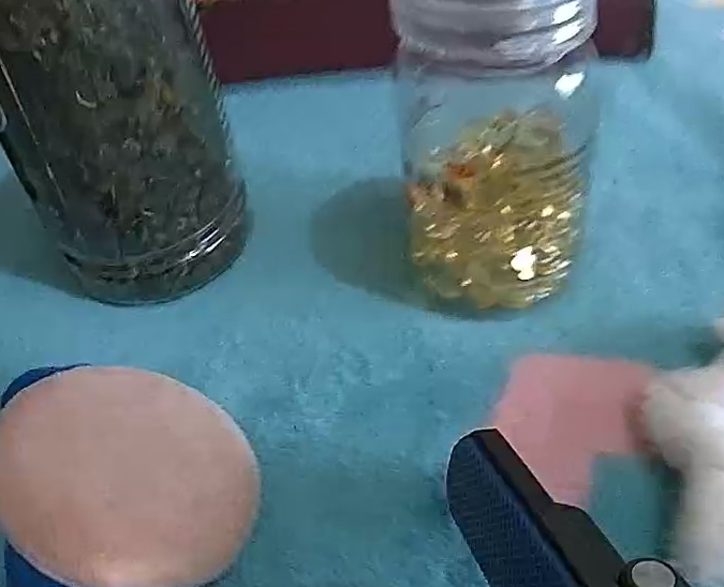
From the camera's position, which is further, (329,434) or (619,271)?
(619,271)

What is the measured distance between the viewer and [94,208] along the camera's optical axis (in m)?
0.15

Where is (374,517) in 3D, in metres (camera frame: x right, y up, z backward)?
(0.004, -0.044, -0.126)

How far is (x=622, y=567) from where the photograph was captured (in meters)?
0.08

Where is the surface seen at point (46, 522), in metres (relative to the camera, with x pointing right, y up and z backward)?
(-0.052, -0.041, -0.100)

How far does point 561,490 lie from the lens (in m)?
0.12

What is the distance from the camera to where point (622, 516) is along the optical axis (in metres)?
0.12

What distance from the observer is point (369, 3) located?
20.6 centimetres

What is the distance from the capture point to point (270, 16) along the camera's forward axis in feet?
0.69

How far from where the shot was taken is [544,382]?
0.14 meters

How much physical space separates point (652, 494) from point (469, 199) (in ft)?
0.23

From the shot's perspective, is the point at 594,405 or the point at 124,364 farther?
the point at 124,364

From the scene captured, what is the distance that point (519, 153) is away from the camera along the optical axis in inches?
4.94

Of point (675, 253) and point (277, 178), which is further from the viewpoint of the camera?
point (277, 178)

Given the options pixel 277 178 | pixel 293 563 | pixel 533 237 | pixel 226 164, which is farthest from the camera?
pixel 277 178

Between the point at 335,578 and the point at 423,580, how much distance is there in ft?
0.05

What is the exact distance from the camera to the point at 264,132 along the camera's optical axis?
21.8 cm

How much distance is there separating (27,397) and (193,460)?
0.122 feet

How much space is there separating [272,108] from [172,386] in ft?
0.41

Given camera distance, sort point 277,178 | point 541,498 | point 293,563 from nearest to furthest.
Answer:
point 541,498 → point 293,563 → point 277,178

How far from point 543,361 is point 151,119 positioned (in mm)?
103

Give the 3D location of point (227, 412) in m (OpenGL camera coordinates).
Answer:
(-0.029, -0.027, -0.145)

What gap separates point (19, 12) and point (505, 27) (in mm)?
92
